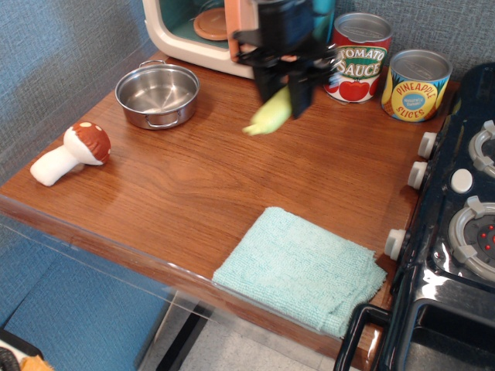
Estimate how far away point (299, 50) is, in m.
0.378
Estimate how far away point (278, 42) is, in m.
0.376
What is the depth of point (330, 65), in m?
0.372
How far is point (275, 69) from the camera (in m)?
0.408
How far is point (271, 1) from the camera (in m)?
0.346
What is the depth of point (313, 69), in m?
0.389
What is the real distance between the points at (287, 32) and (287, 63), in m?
0.038
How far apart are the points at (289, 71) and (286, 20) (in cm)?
5.1
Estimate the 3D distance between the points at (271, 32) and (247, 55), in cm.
5.1
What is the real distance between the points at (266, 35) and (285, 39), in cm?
1.9
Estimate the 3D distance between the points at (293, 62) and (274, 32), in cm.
3.7
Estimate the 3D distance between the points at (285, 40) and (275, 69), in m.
0.040
